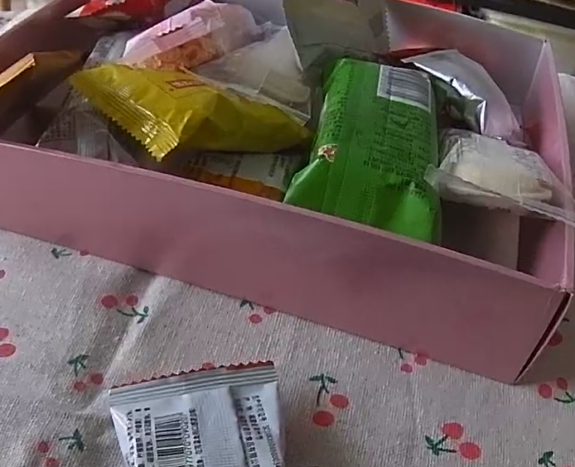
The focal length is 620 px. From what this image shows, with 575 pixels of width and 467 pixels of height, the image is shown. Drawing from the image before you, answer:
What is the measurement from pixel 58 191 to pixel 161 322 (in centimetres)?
5.8

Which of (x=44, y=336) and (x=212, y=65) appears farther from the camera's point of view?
(x=212, y=65)

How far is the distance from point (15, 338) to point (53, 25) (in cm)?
18.1

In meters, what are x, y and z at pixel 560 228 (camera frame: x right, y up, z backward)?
(0.090, 0.004, -0.190)

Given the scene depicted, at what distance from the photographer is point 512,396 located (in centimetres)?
18.8

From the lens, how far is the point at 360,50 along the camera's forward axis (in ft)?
0.951

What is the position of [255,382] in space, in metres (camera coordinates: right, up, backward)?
(-0.007, -0.035, -0.144)

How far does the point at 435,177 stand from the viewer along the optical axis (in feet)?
0.647

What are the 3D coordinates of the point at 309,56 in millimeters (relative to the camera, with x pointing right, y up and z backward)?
(10, 77, -260)

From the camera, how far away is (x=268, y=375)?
0.145m

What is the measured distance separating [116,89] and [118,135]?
0.060 feet

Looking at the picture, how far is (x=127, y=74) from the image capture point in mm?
225

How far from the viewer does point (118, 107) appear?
217 mm

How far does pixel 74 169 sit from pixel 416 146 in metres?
0.114

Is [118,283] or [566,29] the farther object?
[566,29]

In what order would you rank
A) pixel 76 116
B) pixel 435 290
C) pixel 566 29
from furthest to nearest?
1. pixel 566 29
2. pixel 76 116
3. pixel 435 290

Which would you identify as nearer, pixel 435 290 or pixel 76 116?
pixel 435 290

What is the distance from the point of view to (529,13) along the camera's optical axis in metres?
0.977

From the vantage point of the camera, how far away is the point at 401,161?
20.1cm

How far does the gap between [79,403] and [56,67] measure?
0.134 m

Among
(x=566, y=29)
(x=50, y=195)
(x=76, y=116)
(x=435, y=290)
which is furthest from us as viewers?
(x=566, y=29)

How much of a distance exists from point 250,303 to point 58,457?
0.083m

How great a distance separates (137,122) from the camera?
0.696ft
